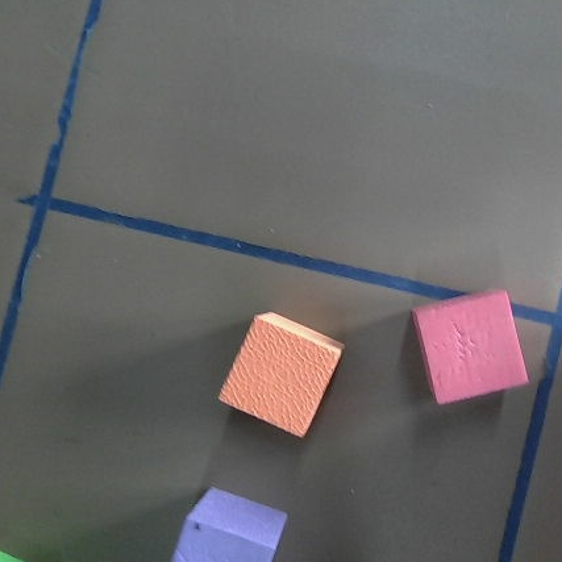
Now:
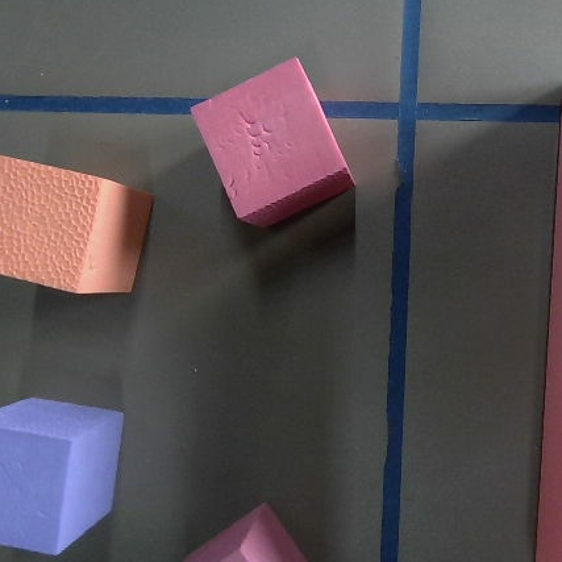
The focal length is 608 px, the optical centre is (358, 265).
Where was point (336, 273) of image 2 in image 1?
[480, 436]
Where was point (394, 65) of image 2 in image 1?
[556, 282]
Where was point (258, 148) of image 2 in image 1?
[463, 353]
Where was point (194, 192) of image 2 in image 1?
[378, 349]
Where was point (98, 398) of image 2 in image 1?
[268, 498]
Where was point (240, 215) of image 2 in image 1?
[439, 400]
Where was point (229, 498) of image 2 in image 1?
out of view
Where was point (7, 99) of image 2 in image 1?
[238, 242]
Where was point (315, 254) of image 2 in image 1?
[466, 418]
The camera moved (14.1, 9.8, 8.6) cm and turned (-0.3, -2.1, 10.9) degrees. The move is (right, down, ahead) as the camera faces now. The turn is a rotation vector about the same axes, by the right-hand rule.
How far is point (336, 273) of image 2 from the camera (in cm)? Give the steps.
Same point in image 1: (480, 436)
Lens distortion: small
With the camera's turn undone = (480, 436) rotated by (0.3, 2.1, -10.9) degrees = (533, 406)
Disparity in x = 533 − 336 = 197 px
Pixels from centre = 533 − 358 = 175 px
Depth = (focal length × move right − pixels from centre × move ahead) / disparity = (608 × 14.1 − 175 × 8.6) / 197 = (8572.8 − 1505) / 197 = 7067.8 / 197 = 35.9 cm
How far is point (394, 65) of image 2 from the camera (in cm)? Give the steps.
Same point in image 1: (556, 282)
Lens distortion: small
With the camera's turn undone = (556, 282) rotated by (0.3, 2.1, -10.9) degrees = (580, 239)
Disparity in x = 580 − 394 = 186 px
Pixels from centre = 580 − 358 = 222 px
Depth = (focal length × move right − pixels from centre × move ahead) / disparity = (608 × 14.1 − 222 × 8.6) / 186 = (8572.8 − 1909.2) / 186 = 6663.6 / 186 = 35.8 cm
